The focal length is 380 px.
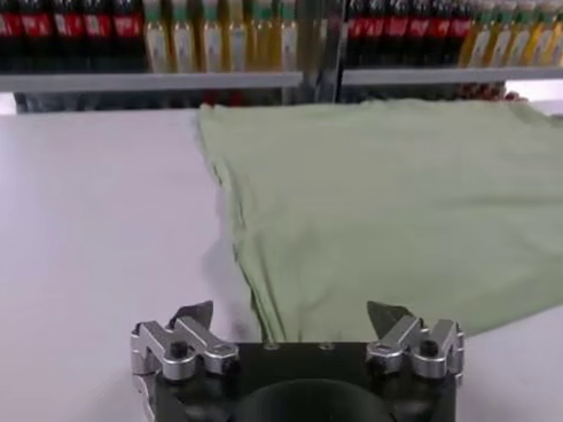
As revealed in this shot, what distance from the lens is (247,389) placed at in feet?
0.485

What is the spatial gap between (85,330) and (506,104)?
0.705m

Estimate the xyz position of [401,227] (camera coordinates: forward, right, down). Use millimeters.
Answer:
(333, 105, 15)

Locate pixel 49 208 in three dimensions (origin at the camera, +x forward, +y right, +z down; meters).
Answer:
(0.335, -0.211, -0.003)

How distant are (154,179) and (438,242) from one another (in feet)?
0.912

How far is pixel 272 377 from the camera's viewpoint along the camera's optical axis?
0.155 meters

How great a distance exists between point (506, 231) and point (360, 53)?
3.082 feet

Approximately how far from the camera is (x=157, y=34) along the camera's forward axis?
38.17 inches

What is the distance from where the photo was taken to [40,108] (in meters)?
1.146

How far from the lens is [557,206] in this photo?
377mm

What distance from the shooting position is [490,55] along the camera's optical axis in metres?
1.232

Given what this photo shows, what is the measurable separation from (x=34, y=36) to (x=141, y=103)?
1.170 feet

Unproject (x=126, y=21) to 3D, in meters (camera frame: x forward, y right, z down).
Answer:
(0.940, -0.390, -0.477)

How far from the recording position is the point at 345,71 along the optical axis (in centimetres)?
112.4

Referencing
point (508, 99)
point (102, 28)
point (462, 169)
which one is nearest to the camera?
point (462, 169)

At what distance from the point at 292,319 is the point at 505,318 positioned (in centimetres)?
13.6

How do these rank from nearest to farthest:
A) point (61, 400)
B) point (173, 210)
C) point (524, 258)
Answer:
point (61, 400)
point (524, 258)
point (173, 210)

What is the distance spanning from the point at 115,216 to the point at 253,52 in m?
0.855

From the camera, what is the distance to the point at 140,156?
0.429 meters

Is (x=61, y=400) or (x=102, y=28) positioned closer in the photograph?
(x=61, y=400)

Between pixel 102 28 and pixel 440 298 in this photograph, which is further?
pixel 102 28

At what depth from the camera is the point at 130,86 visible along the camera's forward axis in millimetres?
1004

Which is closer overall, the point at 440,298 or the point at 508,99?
the point at 440,298
